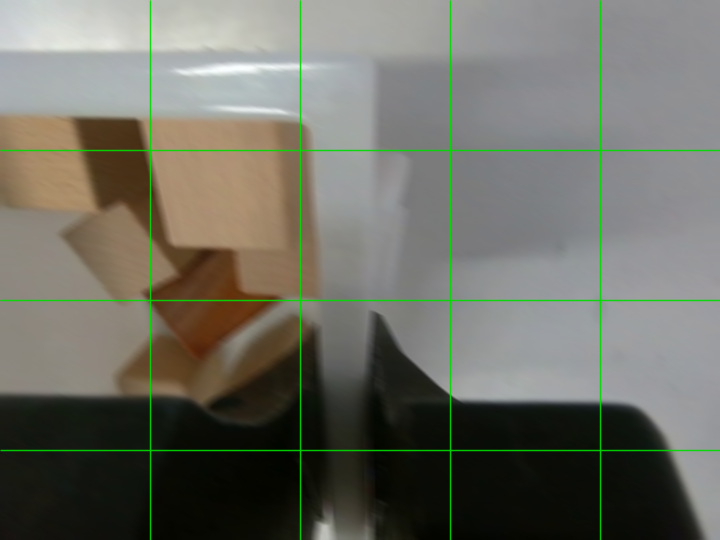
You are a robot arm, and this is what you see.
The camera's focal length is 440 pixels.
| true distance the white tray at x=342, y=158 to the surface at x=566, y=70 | 126 mm |
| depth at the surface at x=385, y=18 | 156 mm |
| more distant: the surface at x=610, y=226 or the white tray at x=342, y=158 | the surface at x=610, y=226 |
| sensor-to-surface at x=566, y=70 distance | 165 mm |
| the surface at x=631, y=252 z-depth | 195 mm |
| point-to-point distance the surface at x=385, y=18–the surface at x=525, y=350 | 157 mm |
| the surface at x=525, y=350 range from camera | 213 mm |
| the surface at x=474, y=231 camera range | 188 mm |
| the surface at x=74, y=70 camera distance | 80 mm |
